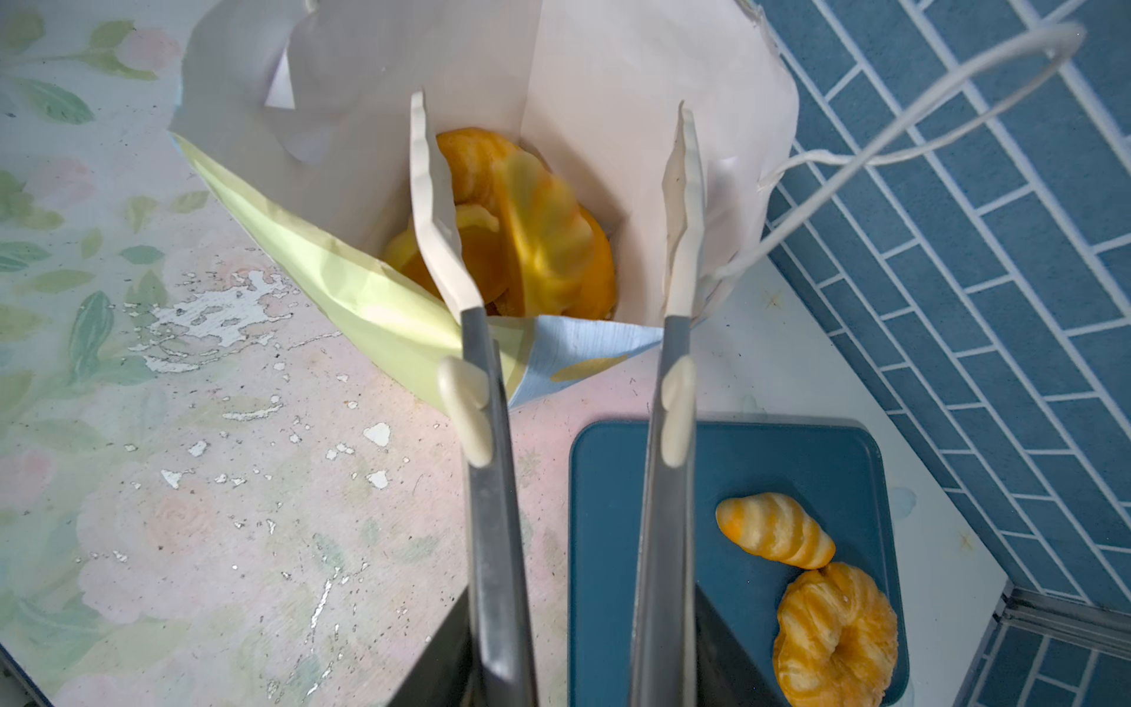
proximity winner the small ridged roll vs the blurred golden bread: blurred golden bread
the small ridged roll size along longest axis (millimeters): 127
